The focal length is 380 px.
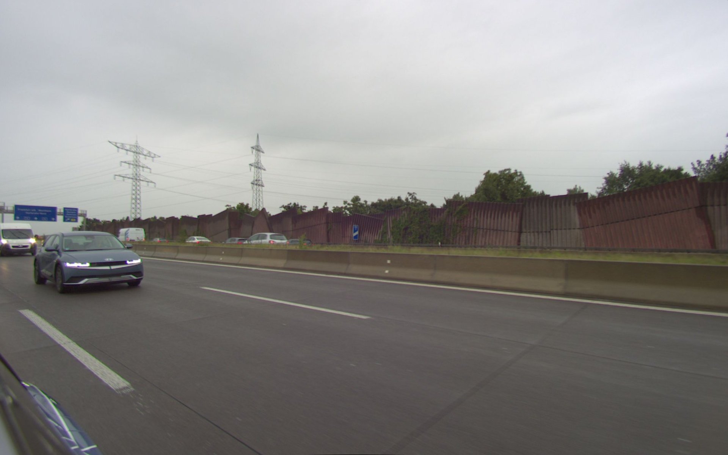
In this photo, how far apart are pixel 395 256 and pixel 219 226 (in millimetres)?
54333

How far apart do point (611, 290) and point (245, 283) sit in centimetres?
952

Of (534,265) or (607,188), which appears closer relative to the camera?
(534,265)

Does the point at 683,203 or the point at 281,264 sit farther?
the point at 683,203

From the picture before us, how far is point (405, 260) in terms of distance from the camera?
11908mm

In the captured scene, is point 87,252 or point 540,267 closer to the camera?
point 540,267

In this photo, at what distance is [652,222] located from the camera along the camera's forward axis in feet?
81.1

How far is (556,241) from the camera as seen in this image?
28.5 meters

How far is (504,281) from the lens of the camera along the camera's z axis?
9.77 metres

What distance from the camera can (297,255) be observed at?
15381 millimetres

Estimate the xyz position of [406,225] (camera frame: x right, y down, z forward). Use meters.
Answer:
(4.67, -0.06, 36.81)

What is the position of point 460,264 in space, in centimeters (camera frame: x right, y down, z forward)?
(288, 105, 1067)

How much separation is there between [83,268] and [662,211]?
1218 inches

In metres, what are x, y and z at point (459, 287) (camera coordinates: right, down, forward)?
(2.68, 1.58, 10.02)

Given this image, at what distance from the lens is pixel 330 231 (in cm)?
4443

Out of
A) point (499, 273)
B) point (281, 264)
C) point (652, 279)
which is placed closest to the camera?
point (652, 279)

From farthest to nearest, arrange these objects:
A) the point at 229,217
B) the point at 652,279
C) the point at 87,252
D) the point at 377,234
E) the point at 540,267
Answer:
the point at 229,217
the point at 377,234
the point at 87,252
the point at 540,267
the point at 652,279

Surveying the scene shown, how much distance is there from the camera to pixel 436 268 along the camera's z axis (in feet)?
36.7

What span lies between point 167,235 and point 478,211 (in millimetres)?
63535

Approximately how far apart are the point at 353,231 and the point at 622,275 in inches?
1297

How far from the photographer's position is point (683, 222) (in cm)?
2371

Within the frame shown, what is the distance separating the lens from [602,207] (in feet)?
87.2

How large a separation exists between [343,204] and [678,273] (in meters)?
51.0
